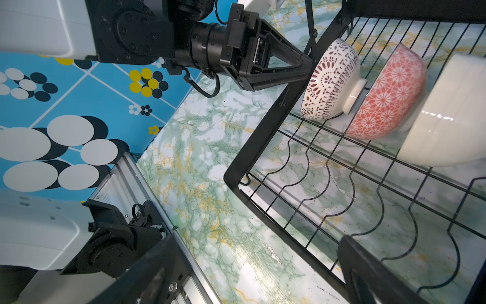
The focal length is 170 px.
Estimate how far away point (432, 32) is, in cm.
28.9
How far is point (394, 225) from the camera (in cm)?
21.8
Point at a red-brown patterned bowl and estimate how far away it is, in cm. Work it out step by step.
Position in the image: (399, 86)
Opposite edges: (371, 87), (409, 110)
Apparent size = sqrt((409 - 371)^2 + (110 - 87)^2) = 44 px
True size ≈ 4.7 cm
Depth = focal length * true size / apparent size = 170 * 4.7 / 44 = 18.2 cm
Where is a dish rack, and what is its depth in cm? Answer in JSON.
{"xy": [326, 186], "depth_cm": 25.7}
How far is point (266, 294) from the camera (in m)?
0.243
